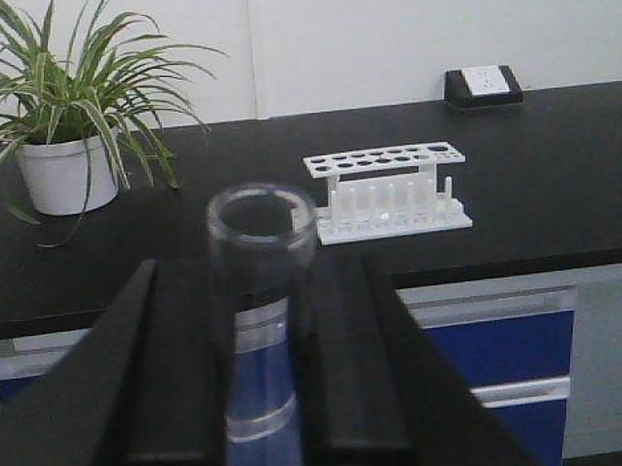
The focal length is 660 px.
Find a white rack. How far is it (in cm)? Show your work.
Pixel: (396, 205)
Endpoints: (382, 148), (393, 235)
Size in the image = √((393 − 382)² + (235 − 148)²) = 88 px
Physical size ≈ 12.8 cm
Distance from the camera = focal length × physical size / size in the image = 660 × 12.8 / 88 = 96.0 cm
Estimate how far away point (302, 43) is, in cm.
148.6
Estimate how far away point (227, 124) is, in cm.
150.0
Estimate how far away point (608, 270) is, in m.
0.867
